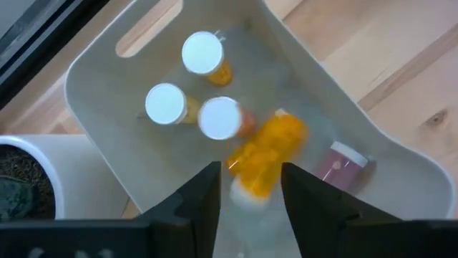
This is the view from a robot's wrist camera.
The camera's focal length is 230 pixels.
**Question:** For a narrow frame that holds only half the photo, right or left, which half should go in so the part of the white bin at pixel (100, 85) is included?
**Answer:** left

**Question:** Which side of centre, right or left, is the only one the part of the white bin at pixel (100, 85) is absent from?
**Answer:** right

